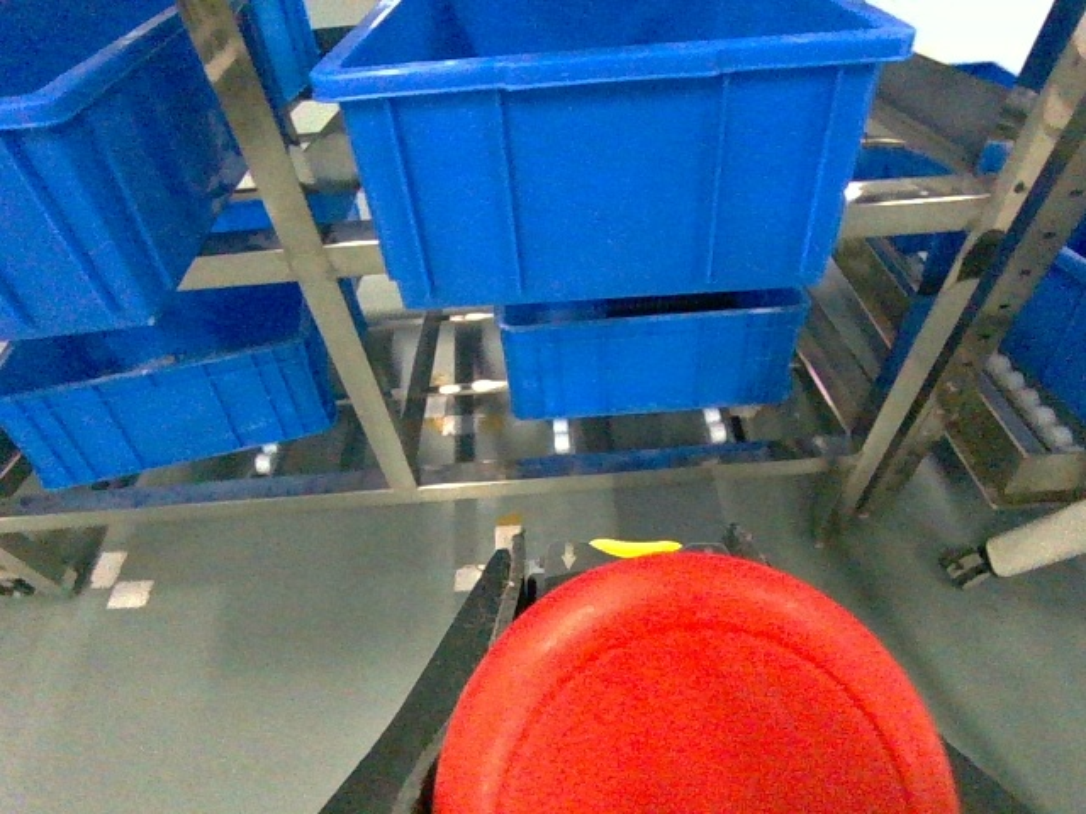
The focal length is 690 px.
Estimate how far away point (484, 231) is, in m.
0.466
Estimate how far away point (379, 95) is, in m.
0.397
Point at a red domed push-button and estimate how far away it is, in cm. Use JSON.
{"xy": [676, 682], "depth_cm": 6.1}
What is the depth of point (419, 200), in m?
0.451
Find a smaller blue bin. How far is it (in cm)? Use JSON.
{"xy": [657, 355], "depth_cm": 95.2}
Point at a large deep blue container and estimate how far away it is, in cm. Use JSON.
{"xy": [601, 148], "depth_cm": 42.8}
